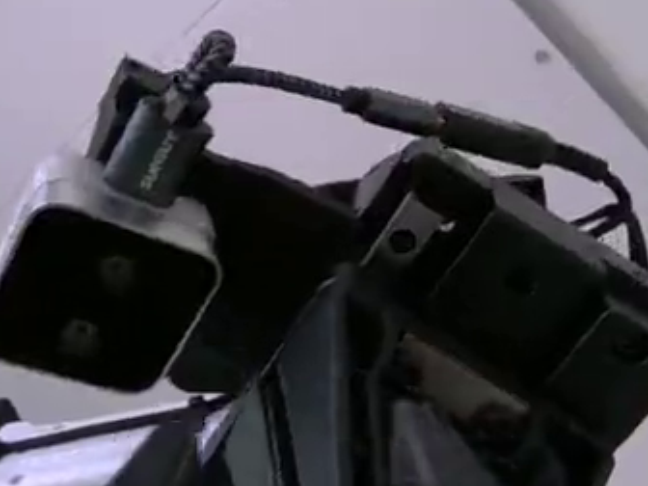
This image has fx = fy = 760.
22 cm — is the point at (x=567, y=249) closer than that to the camera? (yes/no) Yes
Which of the two, the point at (x=573, y=39) or the point at (x=459, y=301), is further from the camera? Reply in plain English. Looking at the point at (x=573, y=39) and the point at (x=459, y=301), the one further back is the point at (x=573, y=39).
Tell me the distance between the camera and the point at (x=267, y=427). A rough figure will do. Reply in plain English. The point at (x=267, y=427) has a depth from the camera of 15 cm.
Please tell me the depth of the point at (x=286, y=97) as seen from the camera. A rough figure will do. Reply in plain English. In this image, the depth of the point at (x=286, y=97) is roughly 85 cm.
